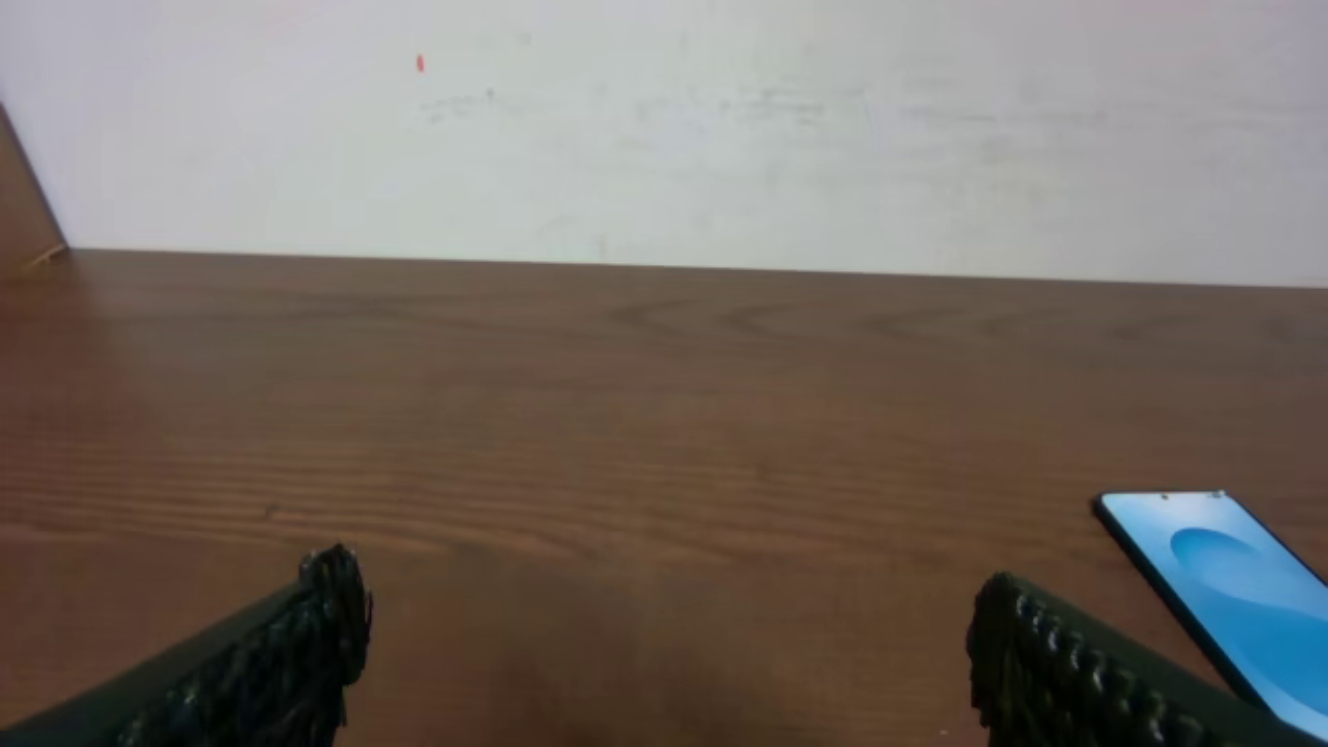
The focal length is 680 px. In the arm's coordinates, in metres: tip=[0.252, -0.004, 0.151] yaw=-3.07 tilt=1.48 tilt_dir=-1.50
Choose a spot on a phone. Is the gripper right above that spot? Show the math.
Phone: pixel (1241, 592)
Spot straight below the gripper: below the picture
Error right in the picture ≈ 0.265 m
Error up in the picture ≈ 0.142 m
Picture right, in the arm's axes = (cos(yaw), sin(yaw)) = (cos(-3.07), sin(-3.07)) = (-0.997, -0.072)
Picture up, in the arm's axes = (-sin(yaw), cos(yaw)) = (0.072, -0.997)
Move = error right · picture right + error up · picture up = 0.265 · (-0.997, -0.072) + 0.142 · (0.072, -0.997) = (-0.254, -0.161) m
New position = tip + move = (0.252, -0.004) + (-0.254, -0.161) = (-0.002, -0.165) m
Length of the move = √((-0.254)² + (-0.161)²) = 0.301 m
Lined up (within 0.02 m)? 0.301 ≥ 0.02, so no
